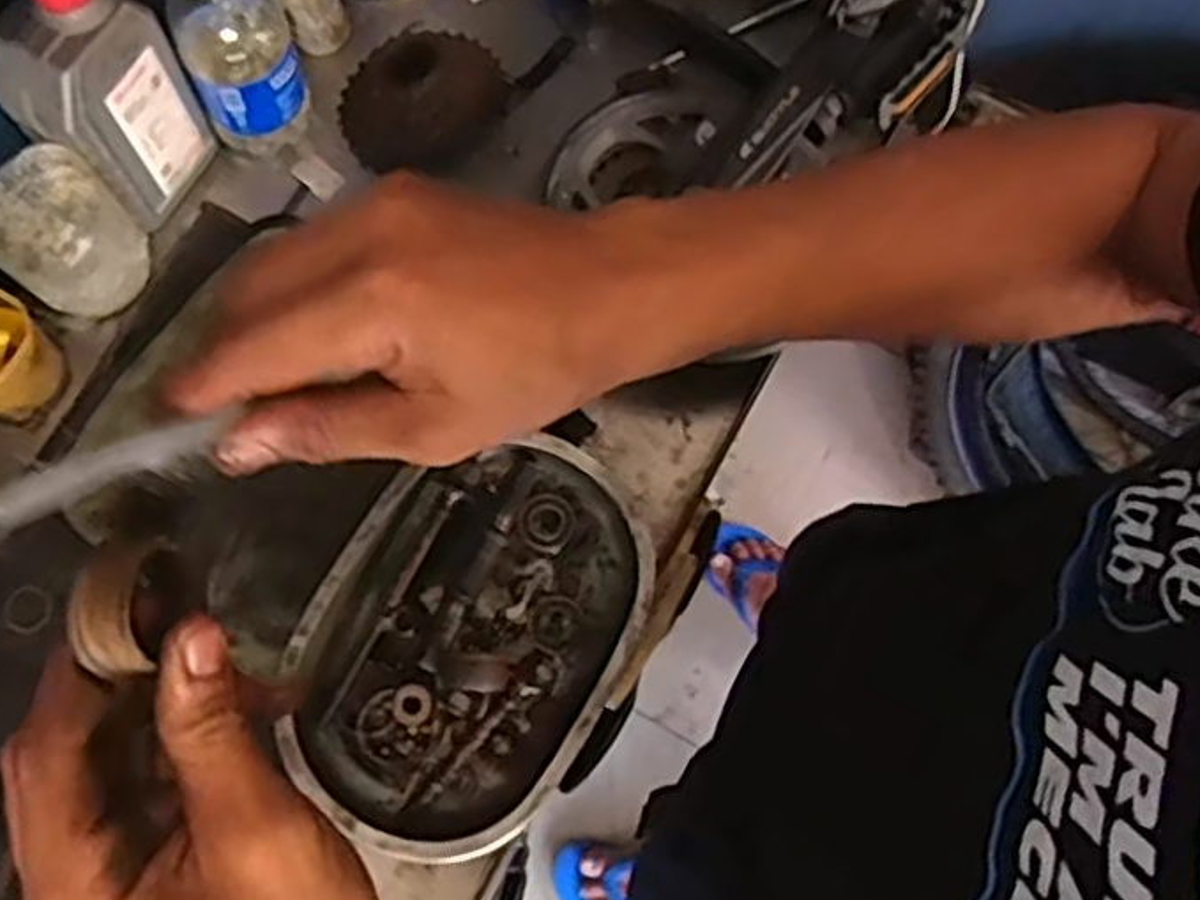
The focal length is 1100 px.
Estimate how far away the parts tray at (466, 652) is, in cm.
58.5
